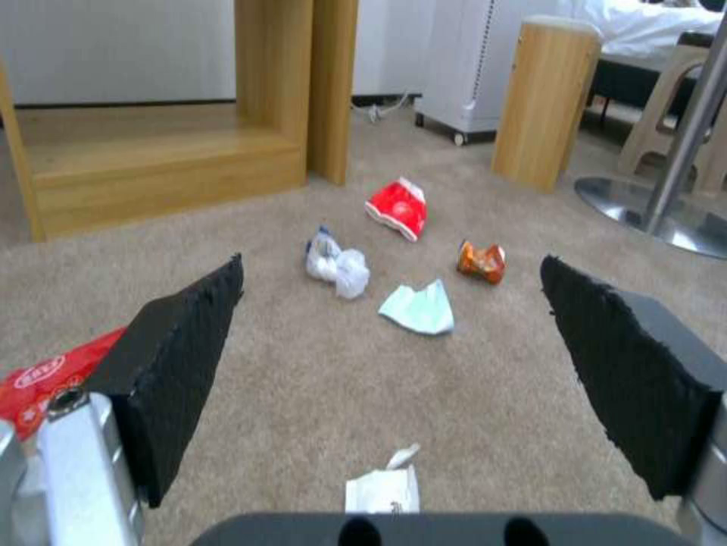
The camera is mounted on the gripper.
Operator: What is the distance between the small white scrap at [383, 486] and the crumpled white wad at [338, 266], measured point to point?
Robot: Close to 32.3 cm.
Operator: What is the distance between the squashed orange wrapper at [482, 261] and point [400, 386], measured point to point?
Robot: Close to 32.5 cm.
Operator: What is the distance between the pale blue mask at [418, 307] and point [270, 341], measured point to point?
Robot: Close to 25.1 cm.
Operator: What is the distance between point [374, 289] and point [197, 503], measured point to point?
Robot: Close to 39.8 cm.
Operator: What is the distance between point [195, 26] and point [508, 32], measured point to point?
Robot: Close to 119.7 cm.
